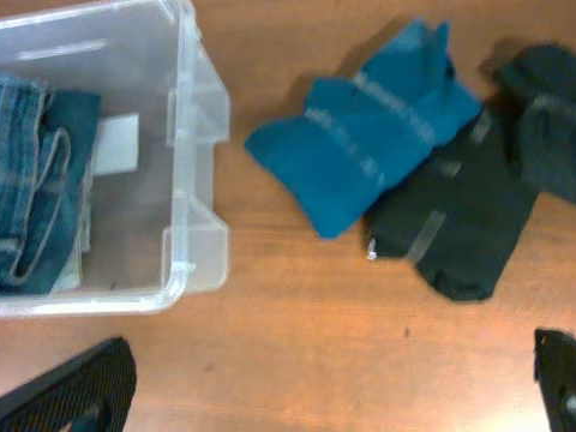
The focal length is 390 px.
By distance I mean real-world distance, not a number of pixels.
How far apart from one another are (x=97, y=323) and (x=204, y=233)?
18.9 cm

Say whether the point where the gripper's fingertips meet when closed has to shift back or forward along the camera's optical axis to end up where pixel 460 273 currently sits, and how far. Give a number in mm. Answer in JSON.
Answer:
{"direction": "forward", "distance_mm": 237}

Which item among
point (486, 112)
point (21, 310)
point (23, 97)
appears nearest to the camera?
point (21, 310)

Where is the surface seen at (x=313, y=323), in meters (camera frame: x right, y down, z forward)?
(0.027, 0.110, 0.398)

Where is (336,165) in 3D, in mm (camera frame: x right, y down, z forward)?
(45, -46, 350)

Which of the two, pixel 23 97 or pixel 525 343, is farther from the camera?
pixel 23 97

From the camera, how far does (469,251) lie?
33.1cm

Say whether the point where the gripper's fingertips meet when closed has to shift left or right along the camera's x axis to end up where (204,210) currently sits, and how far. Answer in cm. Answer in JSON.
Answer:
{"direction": "left", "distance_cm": 8.3}

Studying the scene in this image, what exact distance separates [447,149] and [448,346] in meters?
0.189

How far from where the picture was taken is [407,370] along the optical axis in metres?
0.368

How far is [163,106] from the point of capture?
49.1cm

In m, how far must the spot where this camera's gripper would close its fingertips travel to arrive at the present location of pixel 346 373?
0.314

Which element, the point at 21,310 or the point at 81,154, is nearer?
the point at 21,310

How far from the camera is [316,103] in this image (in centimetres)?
38.3

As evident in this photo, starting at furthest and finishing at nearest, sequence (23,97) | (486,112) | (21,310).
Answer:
(23,97) → (486,112) → (21,310)

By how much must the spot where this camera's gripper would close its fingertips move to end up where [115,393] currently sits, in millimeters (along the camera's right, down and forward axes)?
(-46, 5, -4)

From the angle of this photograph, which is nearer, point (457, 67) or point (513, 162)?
point (513, 162)

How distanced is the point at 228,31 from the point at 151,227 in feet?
0.863

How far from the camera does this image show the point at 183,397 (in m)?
0.413

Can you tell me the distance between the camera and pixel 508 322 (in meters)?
0.355

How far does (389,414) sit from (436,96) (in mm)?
301

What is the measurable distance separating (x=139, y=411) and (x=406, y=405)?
0.903ft

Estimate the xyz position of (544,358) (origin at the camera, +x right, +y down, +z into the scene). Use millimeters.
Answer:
(60, 34, 87)

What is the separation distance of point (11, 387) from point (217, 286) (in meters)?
0.265

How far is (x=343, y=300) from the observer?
1.298ft

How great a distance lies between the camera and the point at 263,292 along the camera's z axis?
0.417m

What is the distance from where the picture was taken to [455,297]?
13.48 inches
